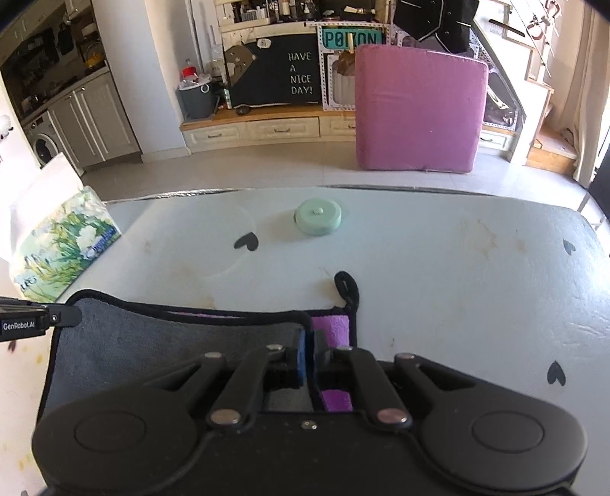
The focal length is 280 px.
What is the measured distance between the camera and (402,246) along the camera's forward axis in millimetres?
283

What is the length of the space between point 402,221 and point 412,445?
28.5 centimetres

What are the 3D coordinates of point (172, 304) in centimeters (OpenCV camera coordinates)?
(-13.9, 4.0, 25.9)

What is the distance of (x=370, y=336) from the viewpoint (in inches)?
8.98

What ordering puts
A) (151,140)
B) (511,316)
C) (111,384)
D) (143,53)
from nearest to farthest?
(111,384), (511,316), (143,53), (151,140)

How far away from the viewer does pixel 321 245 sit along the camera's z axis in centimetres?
29.1

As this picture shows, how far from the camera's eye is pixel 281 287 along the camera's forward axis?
0.264 metres

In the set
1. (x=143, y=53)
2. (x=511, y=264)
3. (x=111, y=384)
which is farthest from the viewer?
(x=143, y=53)

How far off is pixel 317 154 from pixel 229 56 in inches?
34.87

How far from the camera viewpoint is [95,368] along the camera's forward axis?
202 millimetres

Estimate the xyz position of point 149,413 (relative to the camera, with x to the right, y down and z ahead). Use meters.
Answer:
(-0.037, 0.034, 0.051)

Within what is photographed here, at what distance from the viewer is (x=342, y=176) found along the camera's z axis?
1536 millimetres

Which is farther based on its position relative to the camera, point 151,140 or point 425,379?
point 151,140

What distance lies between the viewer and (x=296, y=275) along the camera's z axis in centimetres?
27.1

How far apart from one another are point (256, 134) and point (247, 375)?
1929 mm

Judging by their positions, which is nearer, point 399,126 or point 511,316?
point 511,316

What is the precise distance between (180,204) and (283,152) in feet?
5.008

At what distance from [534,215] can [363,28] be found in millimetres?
1494

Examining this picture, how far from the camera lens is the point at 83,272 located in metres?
0.294

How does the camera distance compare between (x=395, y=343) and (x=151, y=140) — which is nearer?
(x=395, y=343)

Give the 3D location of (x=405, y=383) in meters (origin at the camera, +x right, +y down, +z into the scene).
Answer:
(0.028, 0.035, 0.074)

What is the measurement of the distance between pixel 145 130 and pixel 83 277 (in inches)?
78.12

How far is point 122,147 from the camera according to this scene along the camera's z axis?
1818mm
